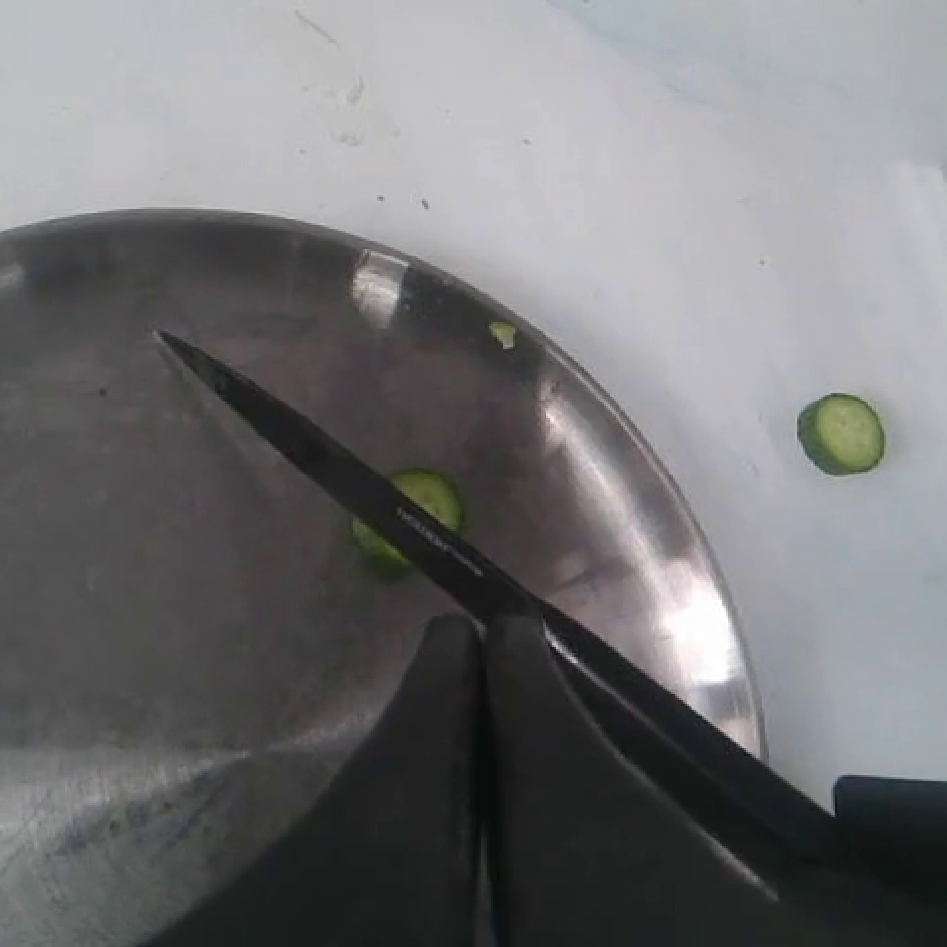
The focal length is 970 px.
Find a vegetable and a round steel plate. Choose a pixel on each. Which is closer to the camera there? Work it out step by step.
Vegetable: pixel (837, 429), depth ~ 31.4 cm
Round steel plate: pixel (152, 642), depth ~ 22.1 cm
Compare the depths: 22.1 < 31.4
Closer: round steel plate
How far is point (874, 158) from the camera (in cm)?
39.0
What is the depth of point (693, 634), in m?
0.272
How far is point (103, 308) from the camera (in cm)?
24.0
